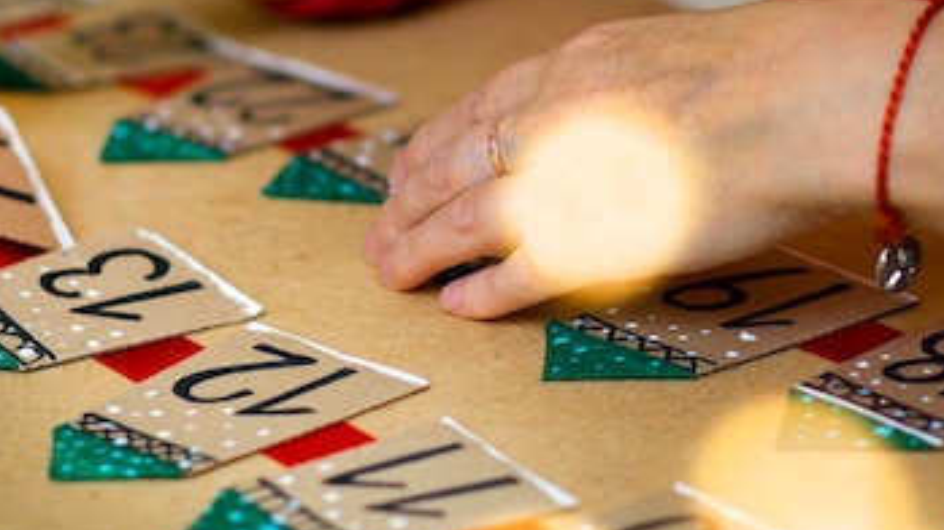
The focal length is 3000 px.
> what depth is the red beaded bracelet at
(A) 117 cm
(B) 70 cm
(B) 70 cm
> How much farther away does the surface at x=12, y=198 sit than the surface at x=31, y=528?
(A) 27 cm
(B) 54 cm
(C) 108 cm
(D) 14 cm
(D) 14 cm
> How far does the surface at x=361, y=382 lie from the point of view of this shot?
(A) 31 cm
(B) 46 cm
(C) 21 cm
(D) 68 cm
(D) 68 cm
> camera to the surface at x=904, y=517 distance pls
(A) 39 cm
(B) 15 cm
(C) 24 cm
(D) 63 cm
(D) 63 cm
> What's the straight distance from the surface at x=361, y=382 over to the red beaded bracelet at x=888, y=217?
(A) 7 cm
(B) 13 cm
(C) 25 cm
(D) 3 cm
(B) 13 cm
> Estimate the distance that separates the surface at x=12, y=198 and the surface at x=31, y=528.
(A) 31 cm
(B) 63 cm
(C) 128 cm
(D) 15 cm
(D) 15 cm
